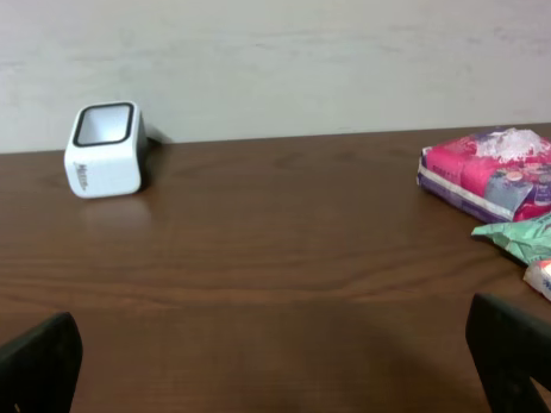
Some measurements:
In which lateral direction, left or right, does the teal packet sit relative to the gripper?
A: right
B: left
A: right
Advance the TCP 20 inches along its approach direction: would it remain short of the teal packet?
A: Yes
B: No
B: No
